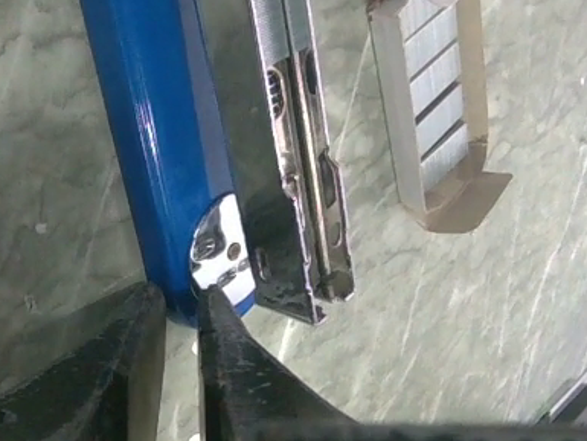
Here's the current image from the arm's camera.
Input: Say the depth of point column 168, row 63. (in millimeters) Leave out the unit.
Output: 124
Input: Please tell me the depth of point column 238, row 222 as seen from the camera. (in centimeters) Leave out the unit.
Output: 14.5
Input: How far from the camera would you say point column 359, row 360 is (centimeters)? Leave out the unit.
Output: 23.4
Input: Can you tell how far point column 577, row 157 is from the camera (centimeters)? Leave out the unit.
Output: 36.3
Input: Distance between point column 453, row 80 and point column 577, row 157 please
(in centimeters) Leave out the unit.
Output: 16.8
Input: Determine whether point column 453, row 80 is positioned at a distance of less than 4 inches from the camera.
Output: Nope
